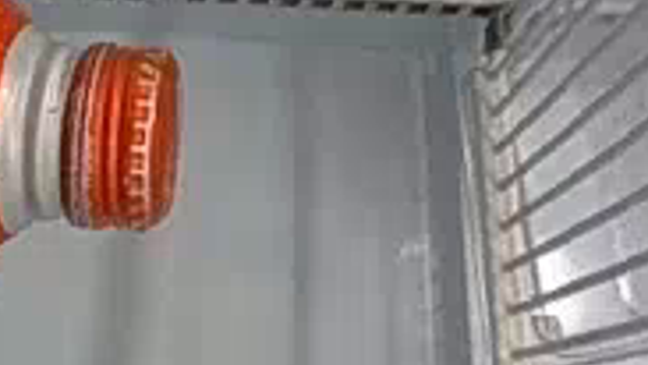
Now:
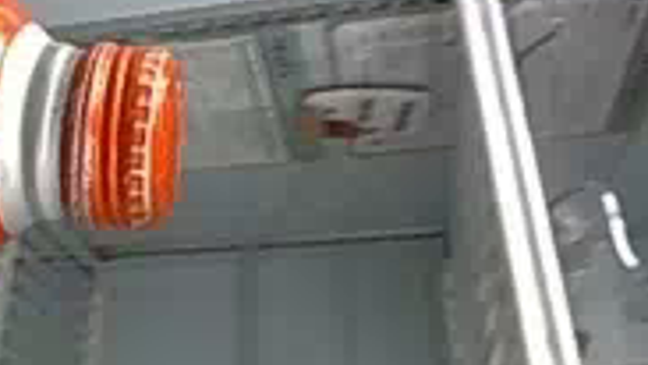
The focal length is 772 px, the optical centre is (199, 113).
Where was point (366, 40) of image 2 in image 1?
out of view
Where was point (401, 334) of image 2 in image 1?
[392, 169]
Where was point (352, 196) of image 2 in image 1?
out of view
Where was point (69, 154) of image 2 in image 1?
moved
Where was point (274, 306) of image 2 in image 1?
[187, 104]
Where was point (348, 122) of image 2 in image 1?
out of view
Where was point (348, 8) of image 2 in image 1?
out of view
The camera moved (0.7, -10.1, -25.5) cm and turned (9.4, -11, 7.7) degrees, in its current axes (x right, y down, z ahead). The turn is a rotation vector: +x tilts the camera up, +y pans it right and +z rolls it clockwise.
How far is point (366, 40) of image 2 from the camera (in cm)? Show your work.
Match in image 1: out of view, so can't triangulate
Depth by eye ≈ 37.6 cm
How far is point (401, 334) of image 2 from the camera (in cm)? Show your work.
Match in image 1: (392, 169)
Lens distortion: small
Corrected for the turn = (392, 169) rotated by (-9.4, 11, -7.7) degrees = (582, 268)
Disparity in x = 582 − 401 = 181 px
Pixels from centre = 582 − 199 = 383 px
Depth = (focal length × move right − pixels from centre × move ahead) ÷ disparity = (772 × 0.7 − 383 × (-25.5)) ÷ 181 = (540.4 − (-9766.5)) ÷ 181 = 10306.9 ÷ 181 = 56.9 cm
